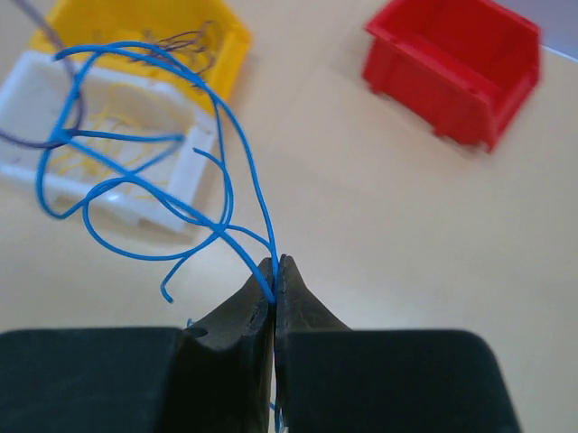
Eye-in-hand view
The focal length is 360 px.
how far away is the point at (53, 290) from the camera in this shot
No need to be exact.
Approximately 33 cm.
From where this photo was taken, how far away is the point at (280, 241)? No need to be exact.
Approximately 36 cm.
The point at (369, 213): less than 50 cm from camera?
Yes.
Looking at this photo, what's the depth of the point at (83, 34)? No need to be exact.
Approximately 37 cm.
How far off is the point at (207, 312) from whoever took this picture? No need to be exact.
Approximately 33 cm.
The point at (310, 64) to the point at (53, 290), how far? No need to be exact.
Approximately 37 cm.
